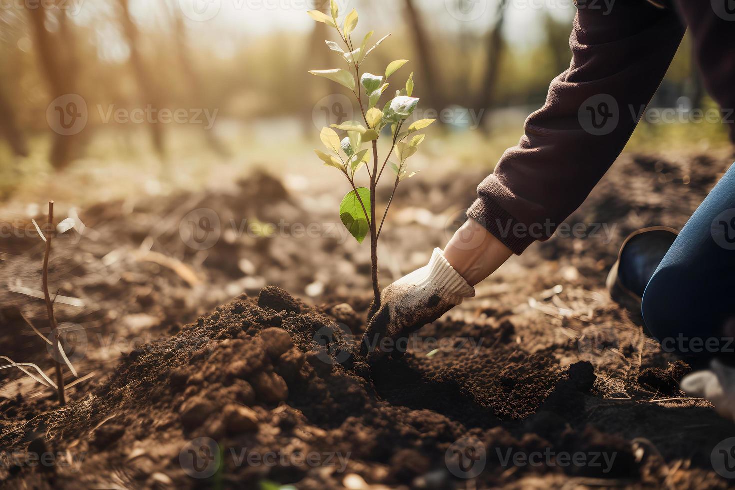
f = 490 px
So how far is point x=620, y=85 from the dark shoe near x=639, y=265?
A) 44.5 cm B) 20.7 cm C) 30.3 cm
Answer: C
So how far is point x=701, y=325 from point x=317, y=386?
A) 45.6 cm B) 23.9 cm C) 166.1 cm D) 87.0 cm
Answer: A
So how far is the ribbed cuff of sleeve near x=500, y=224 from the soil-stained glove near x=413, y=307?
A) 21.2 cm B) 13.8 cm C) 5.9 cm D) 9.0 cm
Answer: B
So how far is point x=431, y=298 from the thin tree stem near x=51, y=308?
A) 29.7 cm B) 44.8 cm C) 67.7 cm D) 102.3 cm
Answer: B
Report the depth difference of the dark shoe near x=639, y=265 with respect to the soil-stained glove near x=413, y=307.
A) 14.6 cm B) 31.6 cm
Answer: A
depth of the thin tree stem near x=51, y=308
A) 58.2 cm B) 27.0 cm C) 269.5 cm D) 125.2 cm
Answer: A
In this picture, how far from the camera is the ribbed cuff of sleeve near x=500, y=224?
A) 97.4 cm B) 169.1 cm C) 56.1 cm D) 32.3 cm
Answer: C
